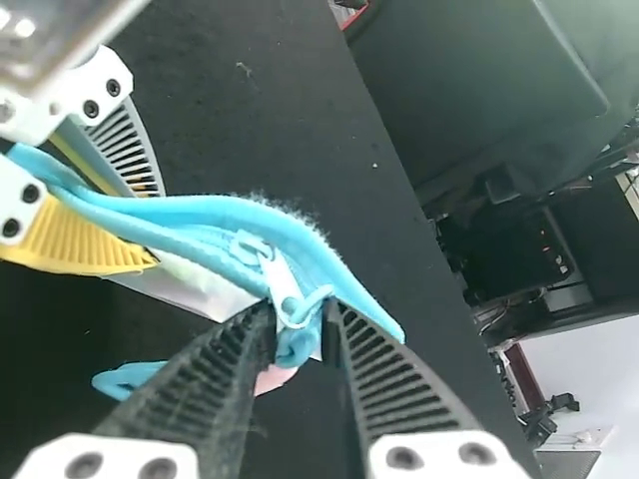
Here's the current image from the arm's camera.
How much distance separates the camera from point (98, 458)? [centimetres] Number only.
7
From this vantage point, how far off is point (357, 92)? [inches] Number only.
22
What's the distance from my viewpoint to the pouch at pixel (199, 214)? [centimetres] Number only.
14
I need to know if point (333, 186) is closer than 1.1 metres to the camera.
Yes
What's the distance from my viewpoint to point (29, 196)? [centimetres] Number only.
14
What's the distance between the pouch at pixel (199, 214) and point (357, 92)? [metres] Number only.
0.46
